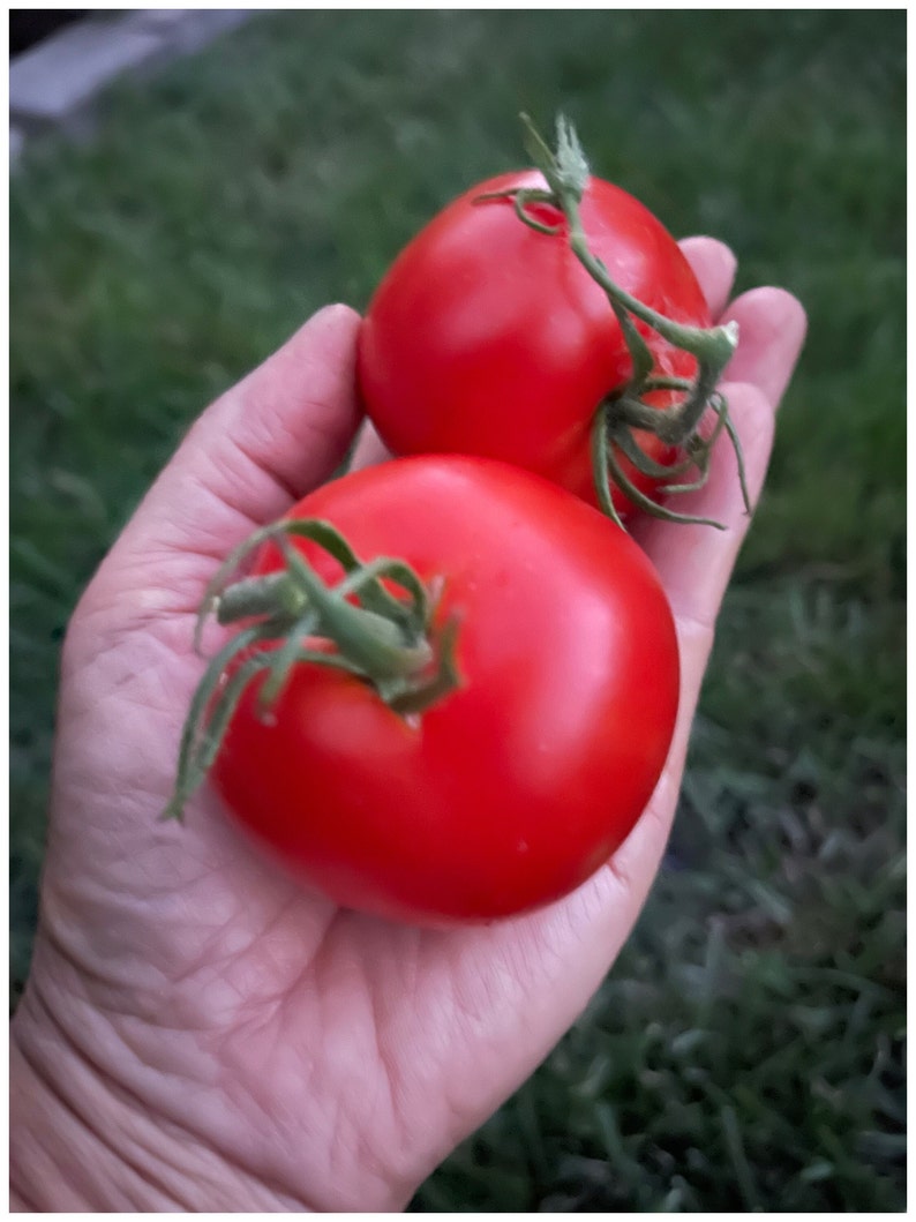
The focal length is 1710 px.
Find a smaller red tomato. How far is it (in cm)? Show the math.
Location: (520, 331)
Edges: (365, 397), (687, 263)
Apparent span = √((687 − 365)² + (397 − 263)²) = 349 px
Physical span ≈ 5.7 cm
Depth = focal length × physical span ÷ apparent span = 1710 × 5.7 ÷ 349 = 27.9 cm
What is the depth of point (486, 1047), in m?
0.30
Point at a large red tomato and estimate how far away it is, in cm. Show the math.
Location: (483, 739)
Edges: (352, 904), (583, 503)
Apparent span = √((583 − 352)² + (904 − 503)²) = 463 px
Physical span ≈ 6.6 cm
Depth = focal length × physical span ÷ apparent span = 1710 × 6.6 ÷ 463 = 24.4 cm
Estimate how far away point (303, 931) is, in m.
0.30
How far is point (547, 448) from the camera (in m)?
0.28
